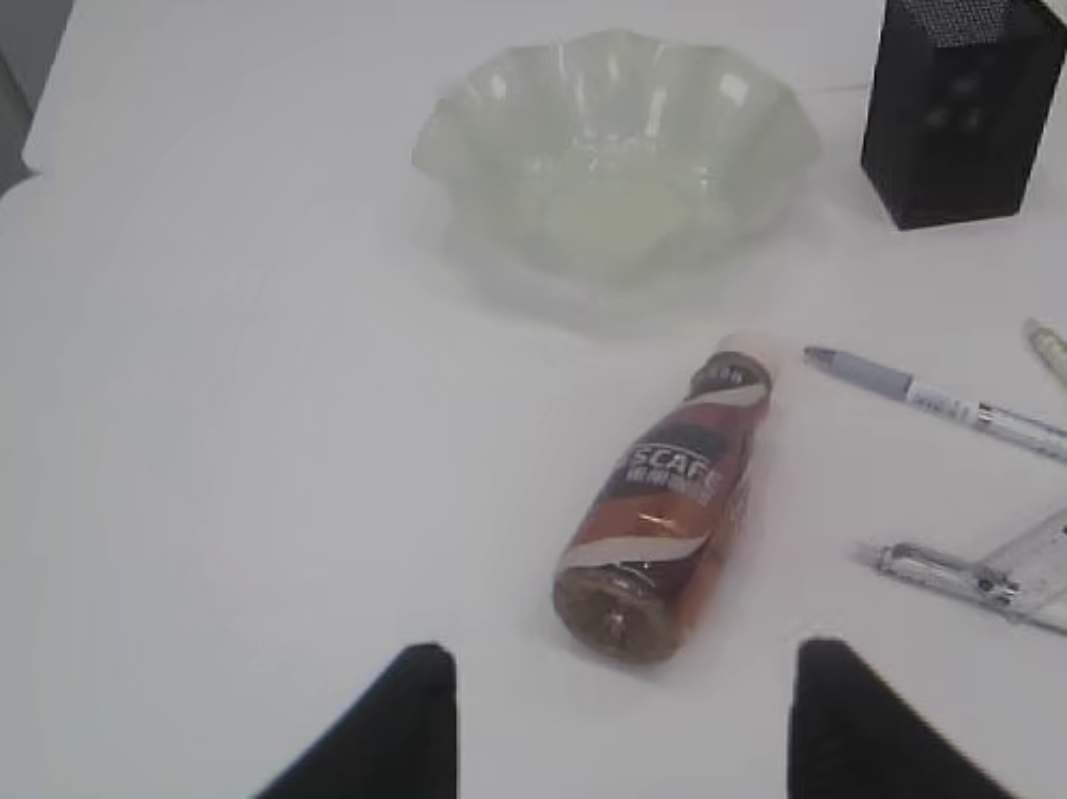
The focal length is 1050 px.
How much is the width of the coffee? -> About 5 centimetres.
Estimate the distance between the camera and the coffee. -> About 40 centimetres.
